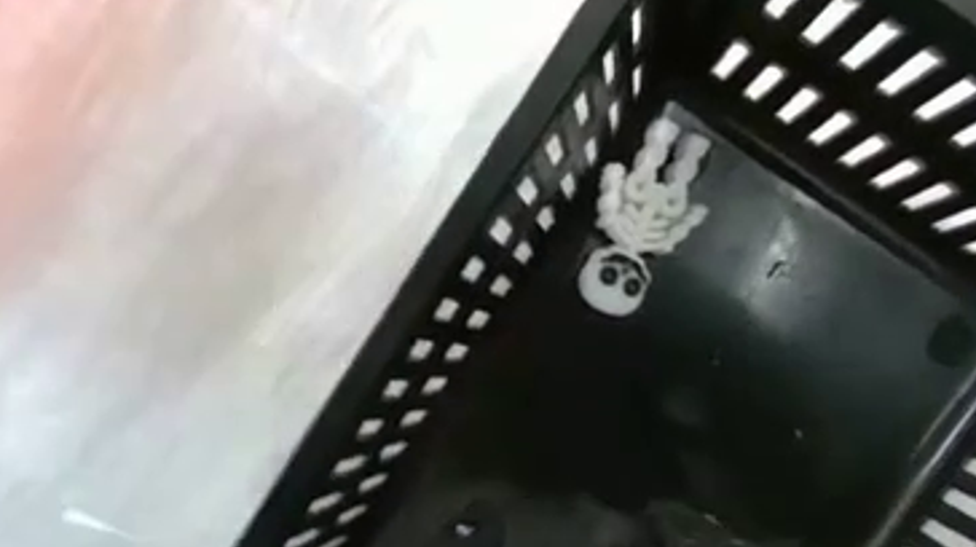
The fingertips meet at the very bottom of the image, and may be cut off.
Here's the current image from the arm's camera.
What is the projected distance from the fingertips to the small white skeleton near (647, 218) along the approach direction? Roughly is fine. 0.06 m
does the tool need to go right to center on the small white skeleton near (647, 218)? Yes
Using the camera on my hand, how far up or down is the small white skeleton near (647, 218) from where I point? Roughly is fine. Up: 0.03 m
